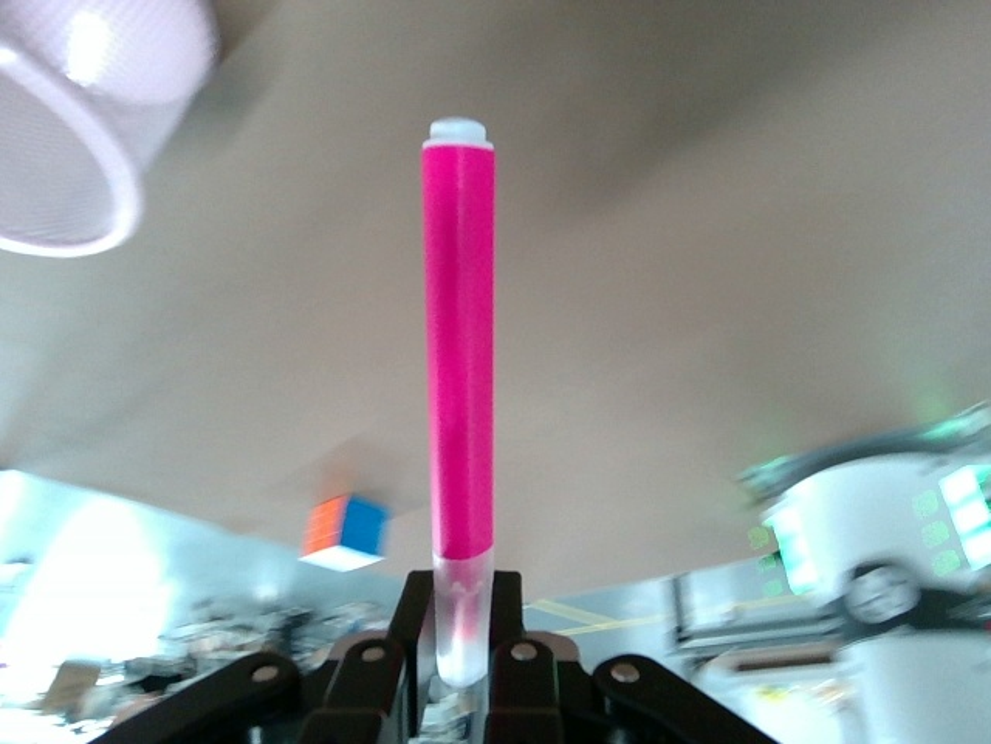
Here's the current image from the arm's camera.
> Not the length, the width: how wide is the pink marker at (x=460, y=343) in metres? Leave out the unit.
0.013
